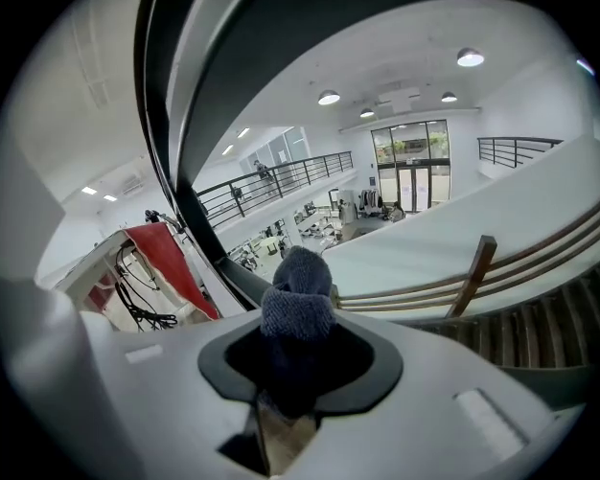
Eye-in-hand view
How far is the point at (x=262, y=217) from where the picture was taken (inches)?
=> about 129.9 in
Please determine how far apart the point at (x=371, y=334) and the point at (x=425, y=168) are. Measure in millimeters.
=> about 8021 mm
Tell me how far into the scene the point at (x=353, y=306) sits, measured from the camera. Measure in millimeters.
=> about 2623 mm
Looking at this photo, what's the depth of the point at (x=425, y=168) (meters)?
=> about 4.822 m
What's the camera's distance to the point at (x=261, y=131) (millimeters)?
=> about 5192 mm
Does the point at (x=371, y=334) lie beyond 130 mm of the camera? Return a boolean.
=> false
